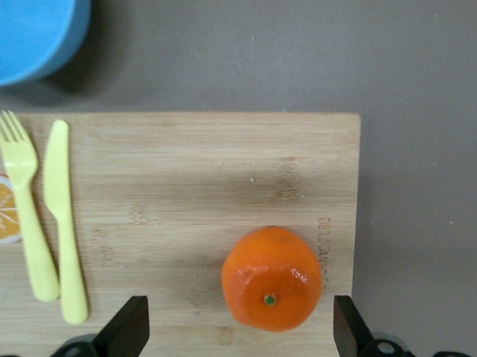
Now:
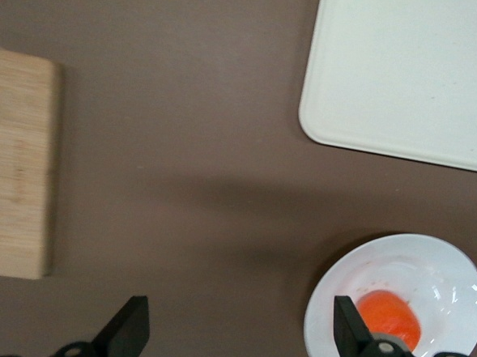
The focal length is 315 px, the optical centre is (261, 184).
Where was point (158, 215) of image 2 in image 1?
out of view
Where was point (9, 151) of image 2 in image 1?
[309, 233]
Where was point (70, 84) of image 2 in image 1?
[368, 137]
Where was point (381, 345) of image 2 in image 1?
on the gripper
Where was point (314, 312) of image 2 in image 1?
out of view
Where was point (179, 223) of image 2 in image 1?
out of view
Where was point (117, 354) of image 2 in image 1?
on the gripper
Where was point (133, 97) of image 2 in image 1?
[444, 138]
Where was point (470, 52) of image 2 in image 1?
out of view
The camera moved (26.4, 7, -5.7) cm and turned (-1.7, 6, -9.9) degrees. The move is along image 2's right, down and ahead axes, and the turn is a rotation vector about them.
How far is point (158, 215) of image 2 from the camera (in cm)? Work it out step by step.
In image 1: out of view, so can't triangulate
Depth ≈ 35.7 cm
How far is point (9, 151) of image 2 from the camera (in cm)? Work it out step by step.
In image 1: (309, 233)
Lens distortion: small
With the camera's turn undone = (309, 233) rotated by (1.7, -6, 9.9) degrees = (267, 228)
Parallax in x = 267 − 9 = 258 px
Pixels from centre = 267 − 261 = 6 px
Depth = (focal length × move right − pixels from centre × move ahead) ÷ parallax = (315 × 26.4 − 6 × (-5.7)) ÷ 258 = (8316 − (-34.2)) ÷ 258 = 8350.2 ÷ 258 = 32.4 cm
